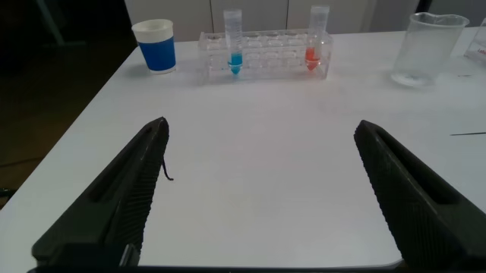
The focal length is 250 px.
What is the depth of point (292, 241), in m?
0.229
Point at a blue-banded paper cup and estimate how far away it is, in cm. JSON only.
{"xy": [153, 30], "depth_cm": 44.1}
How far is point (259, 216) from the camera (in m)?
0.250
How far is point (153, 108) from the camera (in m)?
0.413
